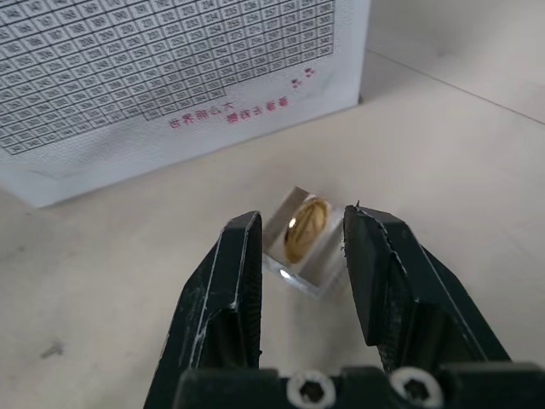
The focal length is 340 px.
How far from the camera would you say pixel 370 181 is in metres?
0.141

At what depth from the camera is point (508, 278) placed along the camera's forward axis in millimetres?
116

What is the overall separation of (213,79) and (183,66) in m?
0.013

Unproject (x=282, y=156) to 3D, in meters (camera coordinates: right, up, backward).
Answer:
(0.007, 0.021, -0.152)

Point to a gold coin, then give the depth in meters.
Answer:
(306, 228), 0.124 meters

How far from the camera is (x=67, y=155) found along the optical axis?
138 mm

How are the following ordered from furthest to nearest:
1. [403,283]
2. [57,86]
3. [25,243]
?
[25,243], [57,86], [403,283]

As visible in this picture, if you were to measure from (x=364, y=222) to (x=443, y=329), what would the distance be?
0.029m

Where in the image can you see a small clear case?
(294, 274)

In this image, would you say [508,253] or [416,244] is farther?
[508,253]

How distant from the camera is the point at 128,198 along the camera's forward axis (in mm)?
149

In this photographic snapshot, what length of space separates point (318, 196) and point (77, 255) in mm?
102

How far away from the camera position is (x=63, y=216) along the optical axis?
0.149 meters

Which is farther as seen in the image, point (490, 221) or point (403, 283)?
point (490, 221)

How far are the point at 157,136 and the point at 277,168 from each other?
0.175ft

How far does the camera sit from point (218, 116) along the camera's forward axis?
14.7 centimetres

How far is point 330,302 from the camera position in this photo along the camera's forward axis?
116 mm

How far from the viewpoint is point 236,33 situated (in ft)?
0.389

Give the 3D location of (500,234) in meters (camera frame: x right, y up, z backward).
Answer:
(0.087, -0.012, -0.124)
